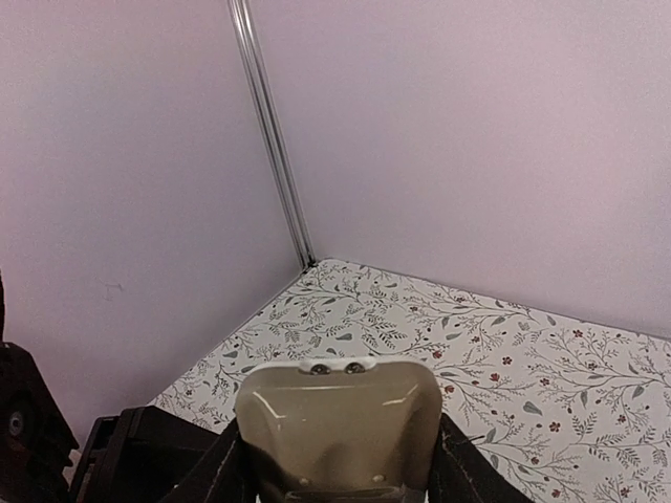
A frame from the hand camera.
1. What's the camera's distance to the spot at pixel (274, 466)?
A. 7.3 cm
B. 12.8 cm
A
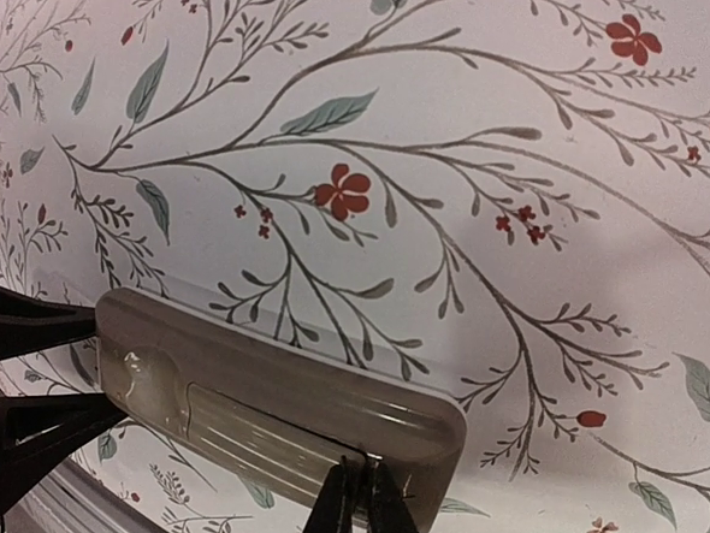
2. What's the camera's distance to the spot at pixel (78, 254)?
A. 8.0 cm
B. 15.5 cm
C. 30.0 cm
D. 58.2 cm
B
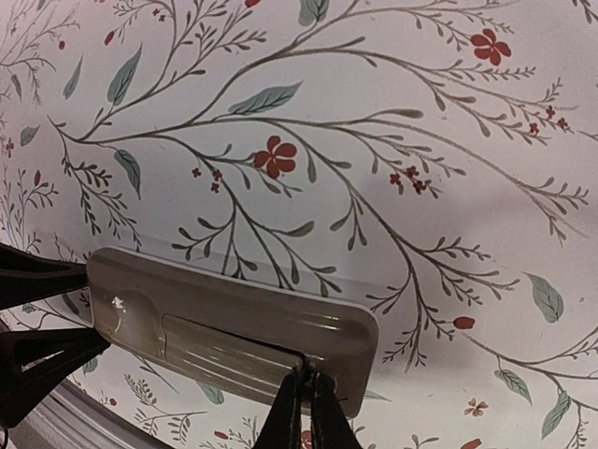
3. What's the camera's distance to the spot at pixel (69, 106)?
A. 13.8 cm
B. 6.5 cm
A
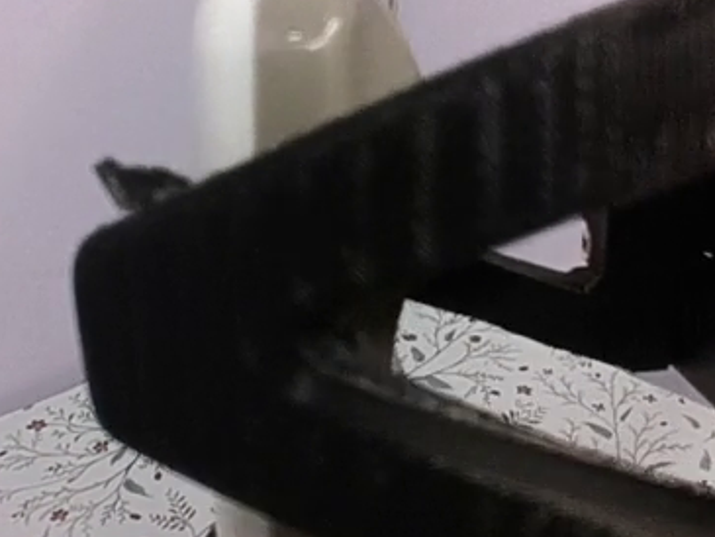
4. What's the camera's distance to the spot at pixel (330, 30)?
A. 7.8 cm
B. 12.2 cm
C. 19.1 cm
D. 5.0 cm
D
